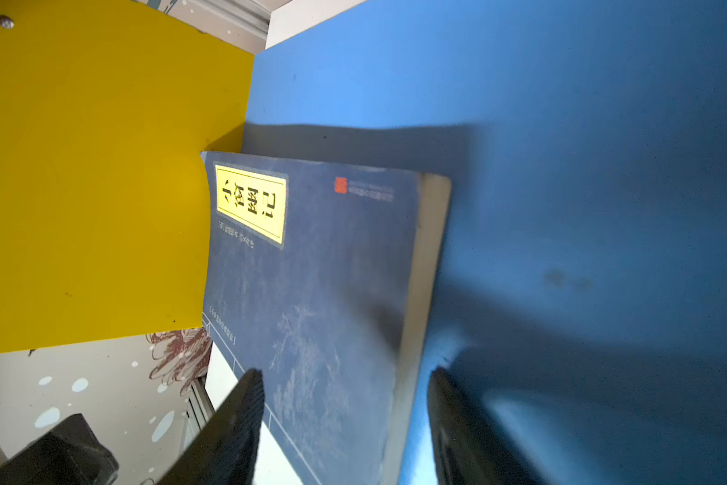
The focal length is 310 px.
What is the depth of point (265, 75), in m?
0.216
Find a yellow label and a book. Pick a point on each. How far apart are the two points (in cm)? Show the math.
Yellow label: at (252, 196), depth ≈ 17.4 cm
Book: at (328, 234), depth ≈ 12.3 cm
Gap in the image plane ≈ 4.9 cm
Depth gap = 17.4 − 12.3 = 5.1 cm
Distance = √(gap in the image plane² + depth gap²) = √(4.9² + 5.1²) = 7.1 cm
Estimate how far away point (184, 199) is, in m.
0.218
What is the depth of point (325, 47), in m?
0.163
